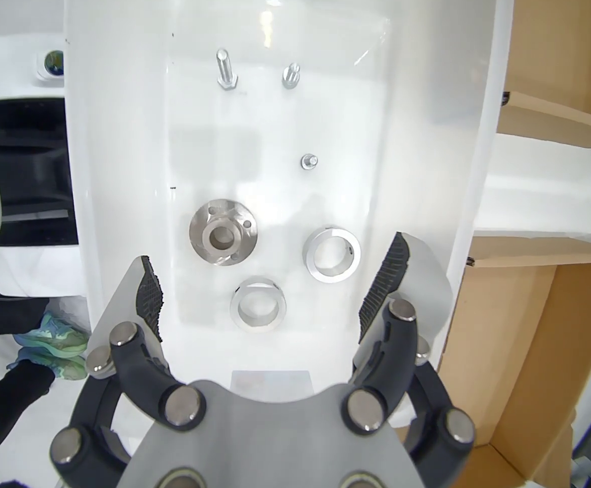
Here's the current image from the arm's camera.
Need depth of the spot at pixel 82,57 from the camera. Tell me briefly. 3.6in from the camera.
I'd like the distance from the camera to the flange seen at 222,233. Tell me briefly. 7.5in.
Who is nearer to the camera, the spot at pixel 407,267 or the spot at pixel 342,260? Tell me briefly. Going with the spot at pixel 407,267.
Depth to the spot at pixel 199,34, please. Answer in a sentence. I'd estimate 6.5in.
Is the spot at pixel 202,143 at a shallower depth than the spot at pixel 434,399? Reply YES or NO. NO.
